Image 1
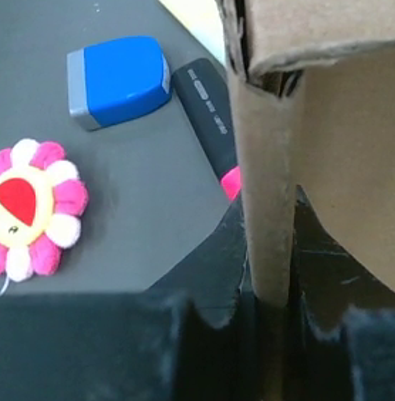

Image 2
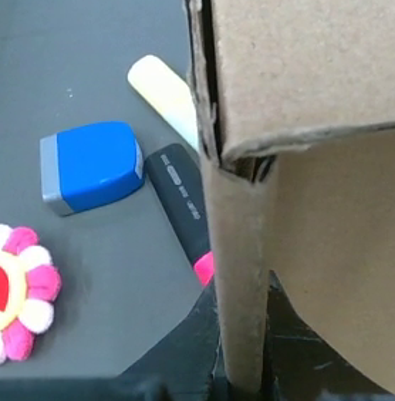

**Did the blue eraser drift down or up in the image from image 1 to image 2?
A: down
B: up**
A

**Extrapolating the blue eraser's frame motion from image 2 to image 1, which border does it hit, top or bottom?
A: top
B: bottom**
A

